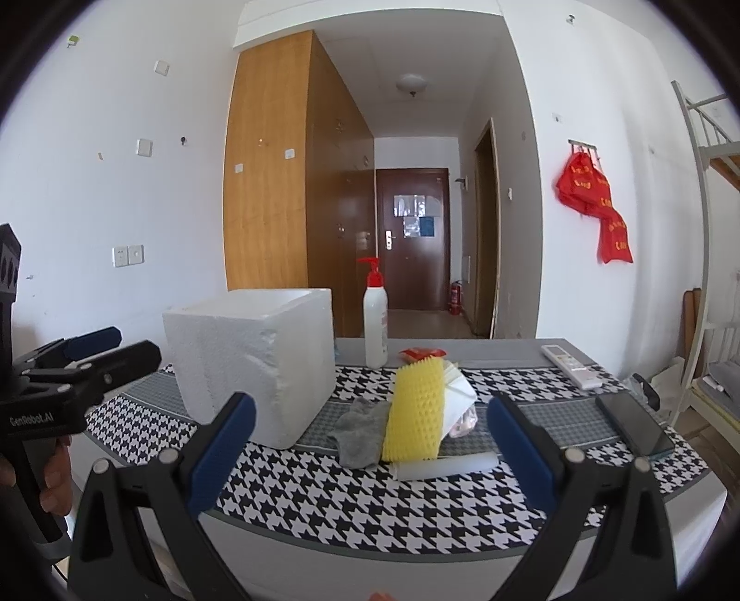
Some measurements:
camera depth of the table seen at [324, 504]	0.22 m
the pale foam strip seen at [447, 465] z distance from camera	0.25 m
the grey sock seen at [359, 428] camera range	0.30 m
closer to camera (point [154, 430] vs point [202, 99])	point [154, 430]
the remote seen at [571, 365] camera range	0.42 m
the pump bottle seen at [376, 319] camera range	0.49 m
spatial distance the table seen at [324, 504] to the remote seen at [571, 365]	0.46 m
